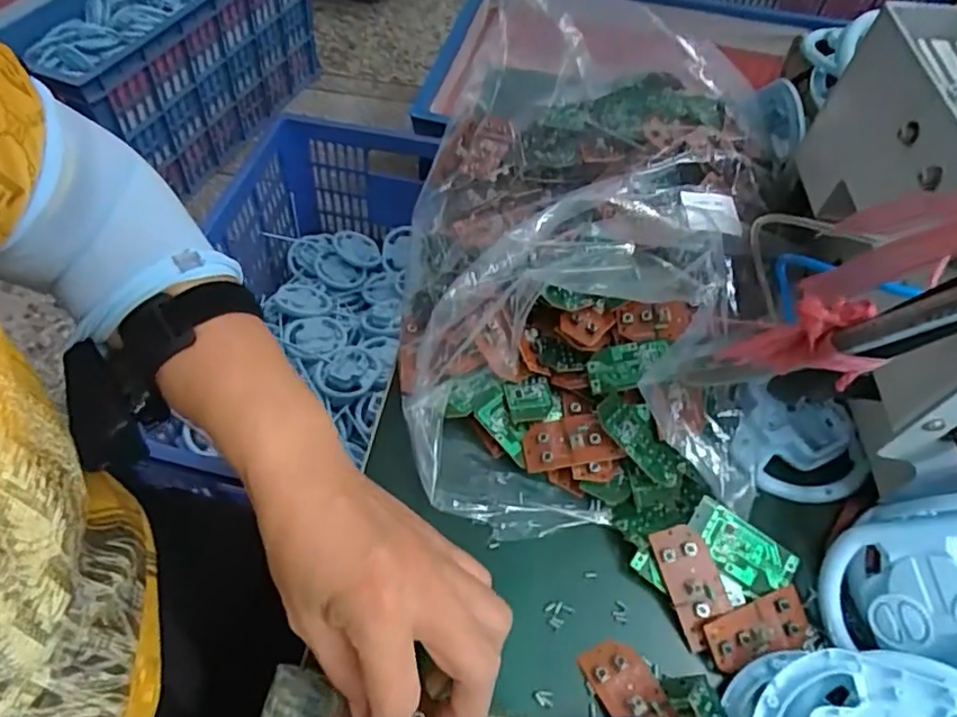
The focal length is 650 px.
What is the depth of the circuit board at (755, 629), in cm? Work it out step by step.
Opposite edges: (709, 651), (805, 611)
Physical span ≈ 5.5 cm
Apparent span = sqrt((805 - 709)^2 + (651 - 611)^2) = 104 px
Distance = focal length * physical span / apparent span = 650 * 5.5 / 104 = 34.4 cm
